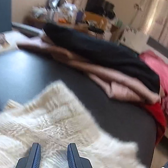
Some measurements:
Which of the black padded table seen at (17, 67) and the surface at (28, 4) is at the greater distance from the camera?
Looks like the surface at (28, 4).

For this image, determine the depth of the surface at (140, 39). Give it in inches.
I'd say 105.7 in.

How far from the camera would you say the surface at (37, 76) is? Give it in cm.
I'd estimate 34.6 cm.

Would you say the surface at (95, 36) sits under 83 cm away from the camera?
nope

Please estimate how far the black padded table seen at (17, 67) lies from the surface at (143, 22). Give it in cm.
About 313.7 cm, straight-line.

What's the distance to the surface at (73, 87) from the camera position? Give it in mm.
Maybe 359 mm.

